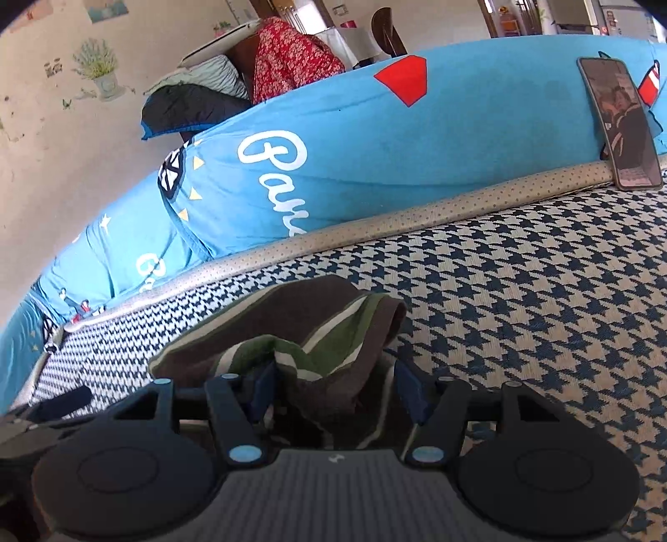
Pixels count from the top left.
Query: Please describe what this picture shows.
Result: A black gripper is positioned at a crumpled striped cloth on a seat with a dark and beige pattern, with a smartphone leaning against a bright blue printed cover and a pile of fabrics in the background.
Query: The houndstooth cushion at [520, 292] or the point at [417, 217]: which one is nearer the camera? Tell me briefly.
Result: Going with the houndstooth cushion.
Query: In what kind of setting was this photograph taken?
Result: Inside a home.
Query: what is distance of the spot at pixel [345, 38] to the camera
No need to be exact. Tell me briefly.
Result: Maybe 128 cm.
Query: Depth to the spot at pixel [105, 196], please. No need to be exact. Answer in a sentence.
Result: Its depth is about 117 cm.
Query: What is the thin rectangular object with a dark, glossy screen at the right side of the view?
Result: It is a smartphone.
